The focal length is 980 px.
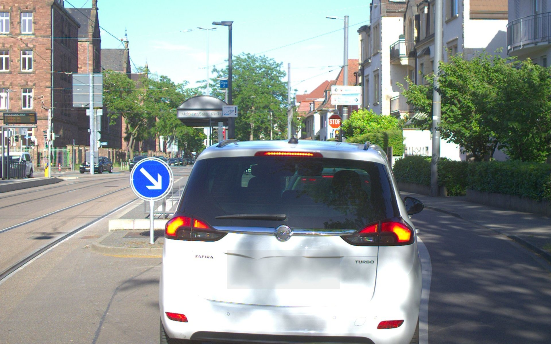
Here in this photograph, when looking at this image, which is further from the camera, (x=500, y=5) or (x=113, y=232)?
(x=500, y=5)

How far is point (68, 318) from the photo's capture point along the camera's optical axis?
9263mm

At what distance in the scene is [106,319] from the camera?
29.7 ft

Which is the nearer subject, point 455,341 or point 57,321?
point 455,341

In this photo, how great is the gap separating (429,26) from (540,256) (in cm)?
4819

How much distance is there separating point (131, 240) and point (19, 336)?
23.9 ft

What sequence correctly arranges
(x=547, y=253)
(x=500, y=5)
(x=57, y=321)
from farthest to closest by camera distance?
(x=500, y=5) → (x=547, y=253) → (x=57, y=321)

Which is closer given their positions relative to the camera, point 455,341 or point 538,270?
point 455,341

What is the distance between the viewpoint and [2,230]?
63.6ft

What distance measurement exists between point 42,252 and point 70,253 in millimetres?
567

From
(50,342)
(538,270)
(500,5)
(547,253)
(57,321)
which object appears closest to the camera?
(50,342)

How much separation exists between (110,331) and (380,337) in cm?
317

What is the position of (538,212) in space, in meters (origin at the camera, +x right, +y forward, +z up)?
(6.73, 24.96, -1.11)

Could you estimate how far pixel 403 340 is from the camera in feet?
20.3

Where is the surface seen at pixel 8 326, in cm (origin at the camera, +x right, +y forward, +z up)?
(-234, 870, -139)

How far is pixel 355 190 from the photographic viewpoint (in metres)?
6.40

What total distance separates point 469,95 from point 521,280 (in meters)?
22.6

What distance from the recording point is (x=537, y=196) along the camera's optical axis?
2482 cm

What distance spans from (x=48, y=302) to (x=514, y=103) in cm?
2174

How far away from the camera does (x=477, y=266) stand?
14.1 meters

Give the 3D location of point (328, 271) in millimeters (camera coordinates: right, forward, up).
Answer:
(352, 6291, -652)

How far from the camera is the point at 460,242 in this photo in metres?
18.1

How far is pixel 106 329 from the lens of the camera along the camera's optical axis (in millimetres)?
8584
